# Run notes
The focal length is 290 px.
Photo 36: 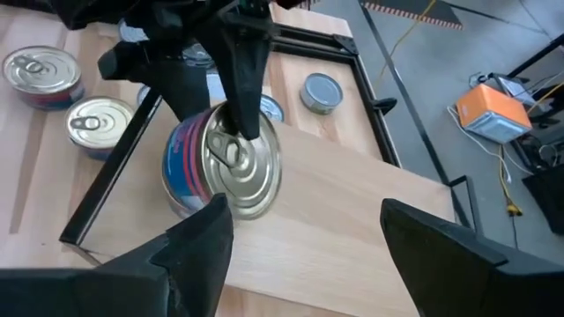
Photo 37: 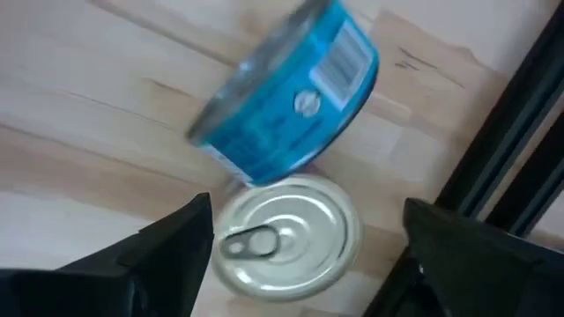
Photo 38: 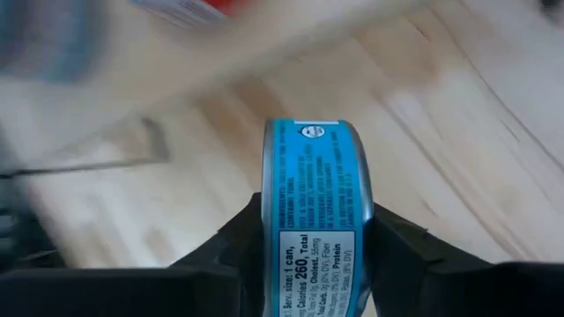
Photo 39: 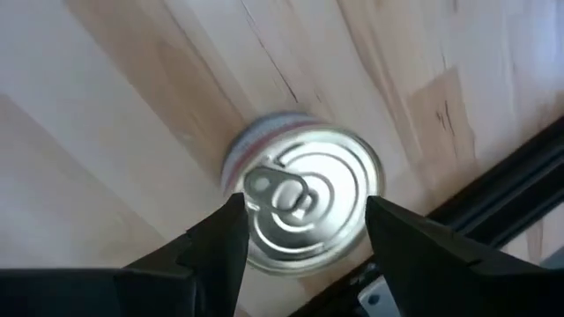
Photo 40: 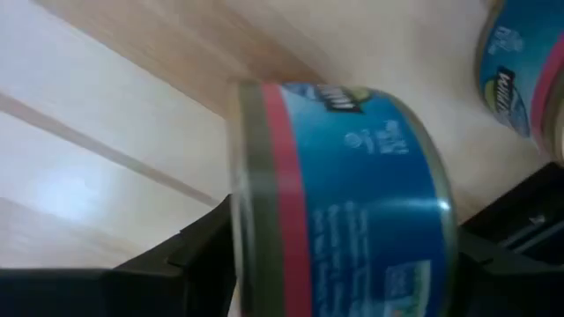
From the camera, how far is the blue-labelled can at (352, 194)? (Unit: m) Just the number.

0.06

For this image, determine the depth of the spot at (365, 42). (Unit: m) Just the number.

0.10

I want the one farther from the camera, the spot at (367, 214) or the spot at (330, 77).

spot at (330, 77)

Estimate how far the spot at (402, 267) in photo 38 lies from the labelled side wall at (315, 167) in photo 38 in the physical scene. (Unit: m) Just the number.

0.04

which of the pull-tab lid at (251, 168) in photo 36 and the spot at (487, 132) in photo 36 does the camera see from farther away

spot at (487, 132) in photo 36

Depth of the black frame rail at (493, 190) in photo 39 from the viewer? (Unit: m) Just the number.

0.24

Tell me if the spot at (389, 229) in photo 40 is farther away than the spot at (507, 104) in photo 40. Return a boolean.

False

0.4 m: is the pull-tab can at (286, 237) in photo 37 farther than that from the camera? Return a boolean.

False

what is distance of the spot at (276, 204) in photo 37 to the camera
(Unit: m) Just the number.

0.15

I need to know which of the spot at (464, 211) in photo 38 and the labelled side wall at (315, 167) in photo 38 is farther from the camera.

spot at (464, 211) in photo 38

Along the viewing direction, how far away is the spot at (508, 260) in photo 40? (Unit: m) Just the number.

0.06

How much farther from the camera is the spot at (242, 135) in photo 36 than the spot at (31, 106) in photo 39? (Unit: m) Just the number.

0.07

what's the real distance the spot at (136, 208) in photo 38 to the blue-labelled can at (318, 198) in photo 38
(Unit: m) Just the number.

0.36

